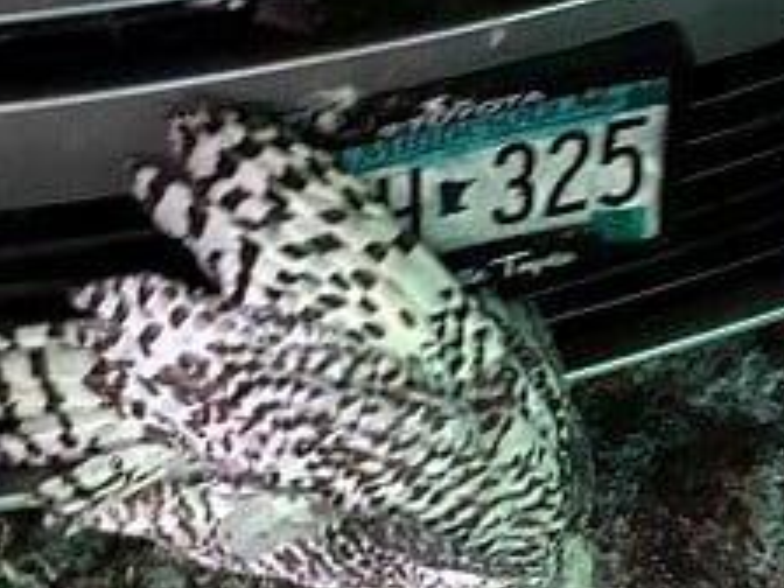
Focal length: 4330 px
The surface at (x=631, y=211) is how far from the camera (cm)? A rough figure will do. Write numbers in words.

Three hundred nineteen centimetres

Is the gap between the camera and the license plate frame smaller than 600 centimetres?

Yes

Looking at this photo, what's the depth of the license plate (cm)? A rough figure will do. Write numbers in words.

Three hundred eleven centimetres

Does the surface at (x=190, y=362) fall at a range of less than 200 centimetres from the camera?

No

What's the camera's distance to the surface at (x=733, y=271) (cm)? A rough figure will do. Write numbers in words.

Three hundred thirty-nine centimetres

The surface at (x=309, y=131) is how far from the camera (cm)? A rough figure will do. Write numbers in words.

Three hundred one centimetres

